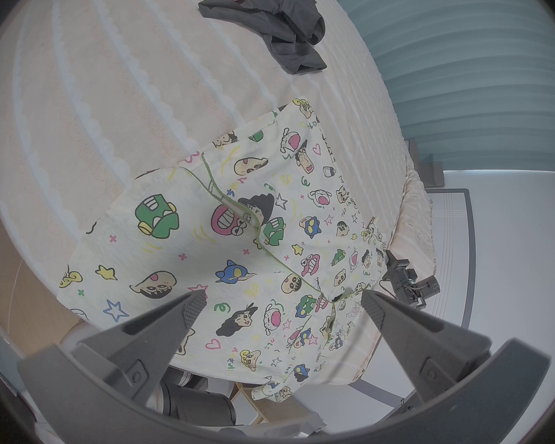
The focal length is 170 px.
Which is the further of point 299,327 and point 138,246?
point 299,327

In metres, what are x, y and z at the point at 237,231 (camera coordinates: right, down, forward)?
(-0.050, 0.012, 0.204)

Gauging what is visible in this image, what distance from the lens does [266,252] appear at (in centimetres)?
23.3

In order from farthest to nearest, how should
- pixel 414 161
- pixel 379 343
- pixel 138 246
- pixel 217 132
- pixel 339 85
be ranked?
1. pixel 414 161
2. pixel 379 343
3. pixel 339 85
4. pixel 217 132
5. pixel 138 246

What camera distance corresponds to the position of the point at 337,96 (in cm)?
34.4

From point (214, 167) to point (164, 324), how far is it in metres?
0.17

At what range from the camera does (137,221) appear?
0.14 m

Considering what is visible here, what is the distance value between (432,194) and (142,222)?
160.3 centimetres

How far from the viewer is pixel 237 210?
0.20 m

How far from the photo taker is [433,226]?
2.770ft

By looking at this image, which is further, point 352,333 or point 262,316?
point 352,333

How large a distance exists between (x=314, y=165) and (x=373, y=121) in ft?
1.48

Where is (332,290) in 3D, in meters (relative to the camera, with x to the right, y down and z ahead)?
(0.126, 0.157, 0.356)

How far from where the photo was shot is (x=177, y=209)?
0.16m

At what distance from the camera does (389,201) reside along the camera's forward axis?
23.63 inches

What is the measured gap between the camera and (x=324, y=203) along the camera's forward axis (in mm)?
315

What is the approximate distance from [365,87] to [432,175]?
111.8 centimetres

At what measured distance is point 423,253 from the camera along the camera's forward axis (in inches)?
25.39

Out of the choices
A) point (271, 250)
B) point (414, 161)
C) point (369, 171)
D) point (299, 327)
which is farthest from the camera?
point (414, 161)

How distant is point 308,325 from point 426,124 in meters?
1.63

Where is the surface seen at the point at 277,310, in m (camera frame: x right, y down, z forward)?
(-0.002, 0.148, 0.260)

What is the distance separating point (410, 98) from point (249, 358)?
1667mm

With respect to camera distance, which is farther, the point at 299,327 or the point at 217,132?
the point at 299,327
